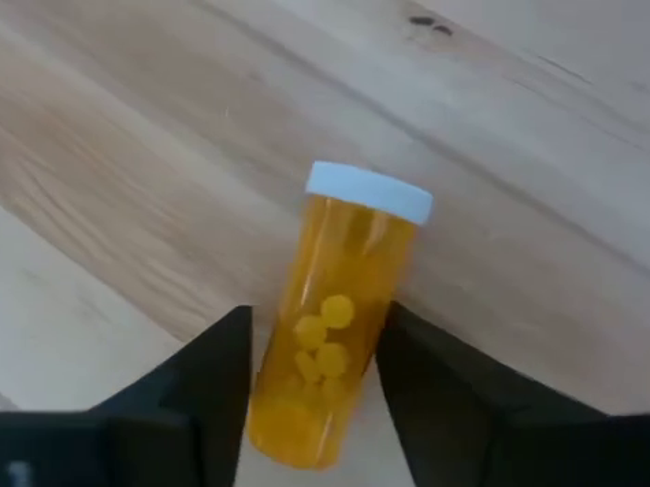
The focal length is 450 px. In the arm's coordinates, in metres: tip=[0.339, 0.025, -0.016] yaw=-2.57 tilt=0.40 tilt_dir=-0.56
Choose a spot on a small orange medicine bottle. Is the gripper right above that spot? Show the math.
Small orange medicine bottle: pixel (367, 214)
Going straight down, the gripper lands at: (320, 323)
Gap right in the image ≈ 0.010 m
Gap up in the image ≈ 0.025 m
Image right, in the arm's axes = (cos(yaw), sin(yaw)) = (cos(-2.57), sin(-2.57)) = (-0.841, -0.541)
Image up, in the arm's axes = (-sin(yaw), cos(yaw)) = (0.541, -0.841)
Move = gap right × image right + gap up × image up = 0.010 × (-0.841, -0.541) + 0.025 × (0.541, -0.841) = (0.005, -0.026) m
Target = tip + move = (0.339, 0.025) + (0.005, -0.026) = (0.344, -0.001) m
Length of the move = √(0.005² + (-0.026)²) = 0.026 m
Lined up (within 0.02 m)? 0.026 ≥ 0.02, so no
